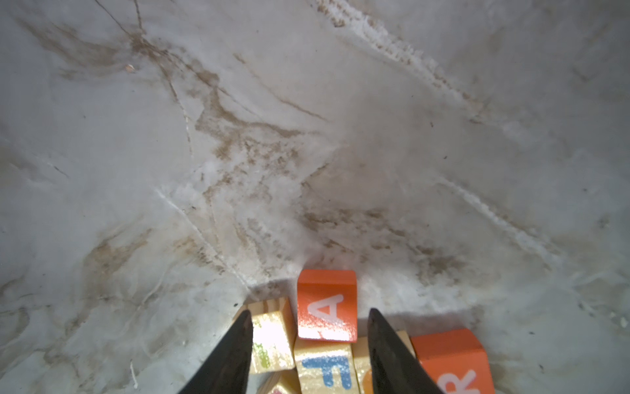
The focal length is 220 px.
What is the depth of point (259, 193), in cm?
12.4
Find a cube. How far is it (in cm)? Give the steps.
Position in the image: (325, 364)
Endpoints: (296, 365), (353, 365)
Apparent size = 353 - 296 = 57 px
Actual size ≈ 2.9 cm
Distance from the camera = focal length × actual size / apparent size = 220 × 2.9 / 57 = 11.2 cm
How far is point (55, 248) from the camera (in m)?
0.145
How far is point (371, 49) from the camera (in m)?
0.110
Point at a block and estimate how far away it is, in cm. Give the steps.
Position in the image: (326, 289)
Endpoints: (297, 305), (356, 305)
Apparent size = 356 - 297 = 59 px
Actual size ≈ 2.9 cm
Distance from the camera = focal length × actual size / apparent size = 220 × 2.9 / 59 = 10.8 cm
